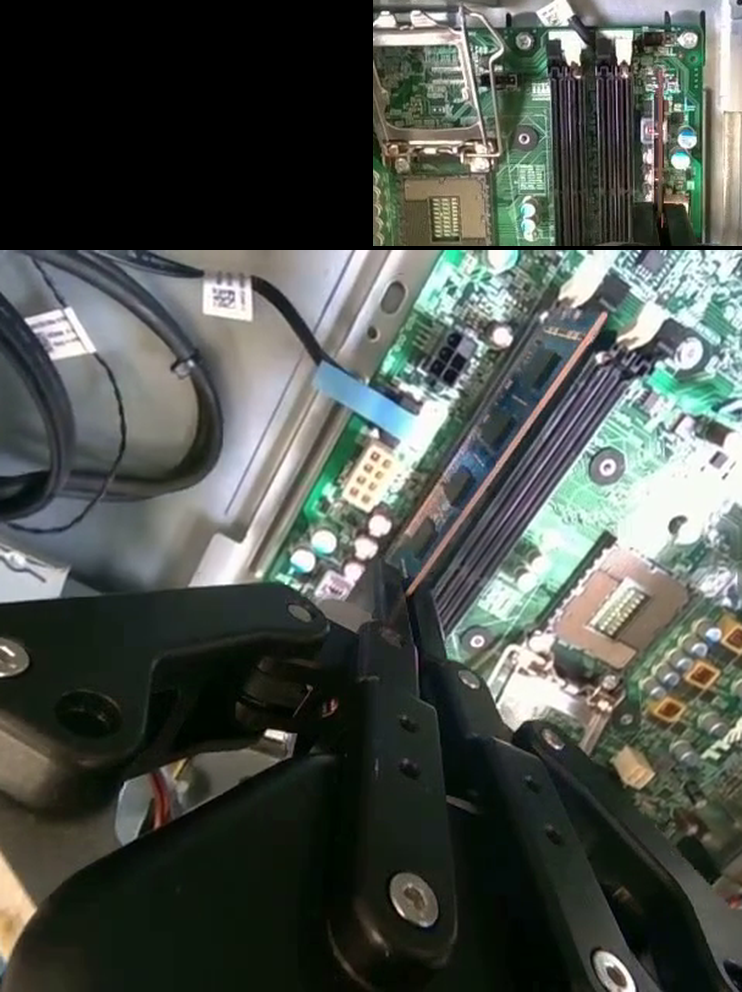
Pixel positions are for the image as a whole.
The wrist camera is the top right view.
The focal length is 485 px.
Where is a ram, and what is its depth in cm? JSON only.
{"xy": [658, 142], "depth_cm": 21.0}
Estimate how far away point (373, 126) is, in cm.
21.6
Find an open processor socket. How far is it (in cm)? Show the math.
Position in the image: (443, 216)
Edges: (402, 220), (489, 218)
Span in the image = √((489 - 402)² + (220 - 218)²) = 87 px
True span ≈ 4.0 cm
Depth = focal length · true span / span in the image = 485 · 4.0 / 87 = 22.3 cm
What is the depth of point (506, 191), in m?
0.221
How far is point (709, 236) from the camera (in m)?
0.231
